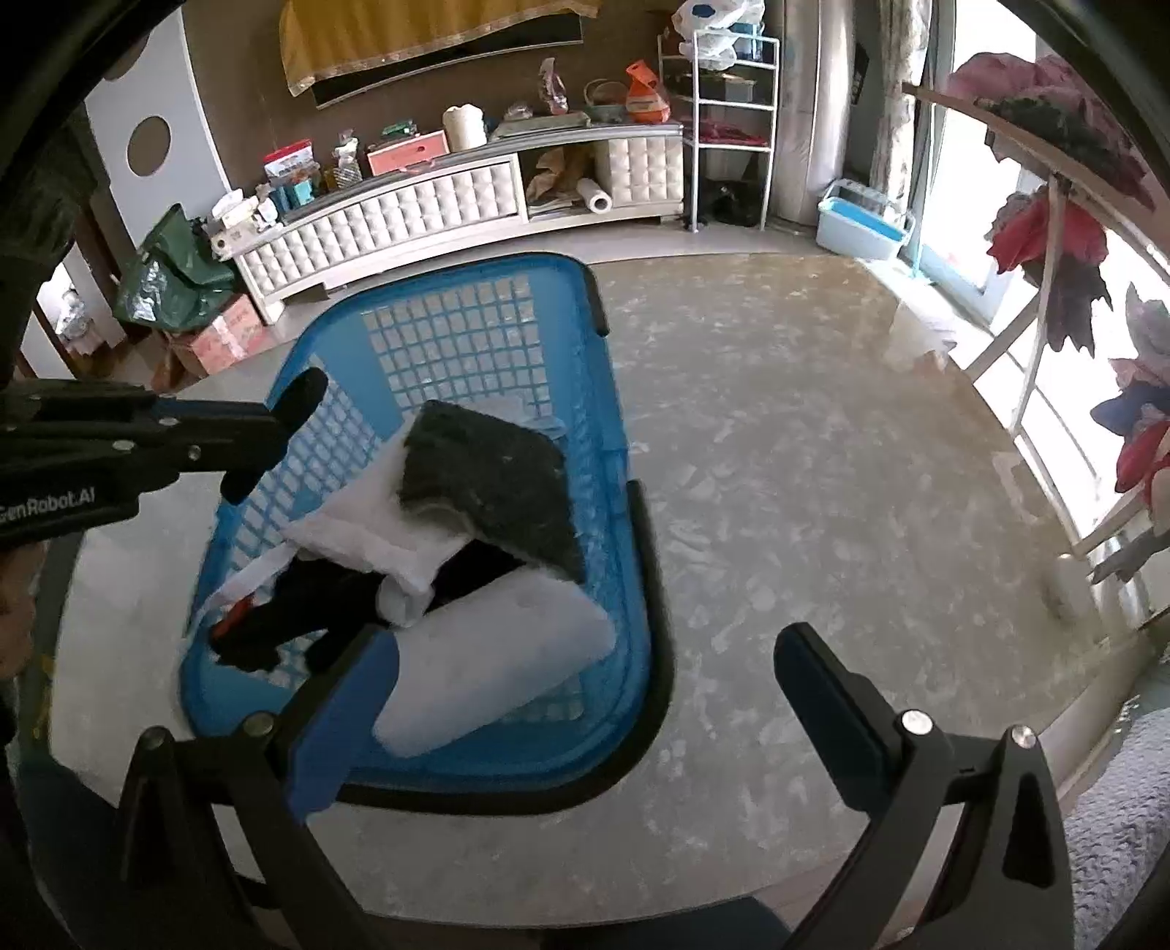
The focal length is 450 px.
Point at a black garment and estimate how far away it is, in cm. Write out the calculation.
Location: (481, 466)
Edges: (405, 441), (571, 515)
Span in the image = sqrt((571 - 405)**2 + (515 - 441)**2) = 182 px
Physical span ~ 8.2 cm
Depth = focal length * physical span / span in the image = 450 * 8.2 / 182 = 20.3 cm
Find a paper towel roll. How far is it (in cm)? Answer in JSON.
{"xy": [599, 202], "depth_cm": 131.6}
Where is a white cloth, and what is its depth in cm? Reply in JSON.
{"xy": [510, 641], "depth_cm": 14.5}
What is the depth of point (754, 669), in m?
0.213
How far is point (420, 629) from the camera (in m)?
0.152
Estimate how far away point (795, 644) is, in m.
0.091
